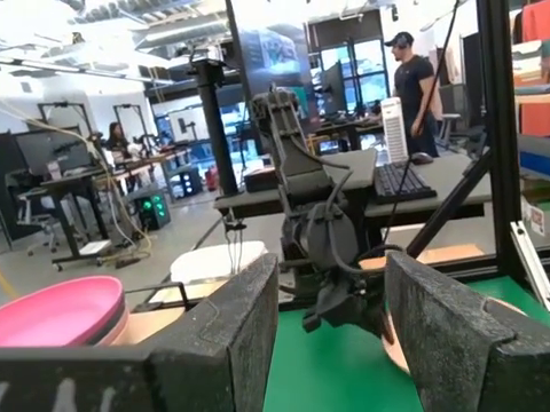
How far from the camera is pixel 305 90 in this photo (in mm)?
1332

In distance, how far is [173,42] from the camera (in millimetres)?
5042

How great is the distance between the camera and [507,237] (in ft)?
1.994

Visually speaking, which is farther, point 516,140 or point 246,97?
point 246,97

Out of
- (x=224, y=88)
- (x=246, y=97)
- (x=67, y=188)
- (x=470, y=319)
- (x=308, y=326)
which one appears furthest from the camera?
(x=67, y=188)

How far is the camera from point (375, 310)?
49.3cm

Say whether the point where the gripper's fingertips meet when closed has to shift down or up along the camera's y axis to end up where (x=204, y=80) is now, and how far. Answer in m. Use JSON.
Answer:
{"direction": "up", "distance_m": 0.366}

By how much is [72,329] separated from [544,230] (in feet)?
9.100

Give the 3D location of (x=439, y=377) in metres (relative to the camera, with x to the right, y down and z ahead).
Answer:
(0.033, 0.035, 0.072)

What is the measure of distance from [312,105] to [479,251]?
86.7 centimetres

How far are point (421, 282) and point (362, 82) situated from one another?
527.5cm

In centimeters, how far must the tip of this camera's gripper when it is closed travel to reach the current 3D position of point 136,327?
38.2

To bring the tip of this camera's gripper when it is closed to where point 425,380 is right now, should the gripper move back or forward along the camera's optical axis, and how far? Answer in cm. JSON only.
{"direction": "back", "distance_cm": 3.0}

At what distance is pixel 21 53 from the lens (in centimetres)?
457.0

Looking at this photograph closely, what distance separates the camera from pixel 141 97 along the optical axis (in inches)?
216.48

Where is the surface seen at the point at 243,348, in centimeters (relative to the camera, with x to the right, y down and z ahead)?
(-0.6, 2.6, 6.7)

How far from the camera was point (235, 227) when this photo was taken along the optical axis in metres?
1.138

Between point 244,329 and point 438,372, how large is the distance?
0.040 metres

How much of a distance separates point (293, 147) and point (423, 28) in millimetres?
5290

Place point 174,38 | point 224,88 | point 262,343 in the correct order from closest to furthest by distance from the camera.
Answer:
point 262,343, point 224,88, point 174,38

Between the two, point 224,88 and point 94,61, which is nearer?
point 224,88

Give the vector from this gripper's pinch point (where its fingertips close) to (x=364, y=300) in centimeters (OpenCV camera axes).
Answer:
(10.3, 10.6, 38.0)

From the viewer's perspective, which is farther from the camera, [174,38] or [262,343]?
[174,38]

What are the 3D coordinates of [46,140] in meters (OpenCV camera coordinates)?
(-2.203, -0.637, 3.723)

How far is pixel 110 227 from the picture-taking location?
4.292m

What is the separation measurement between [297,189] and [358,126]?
3.152 m

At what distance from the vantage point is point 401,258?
0.098 meters
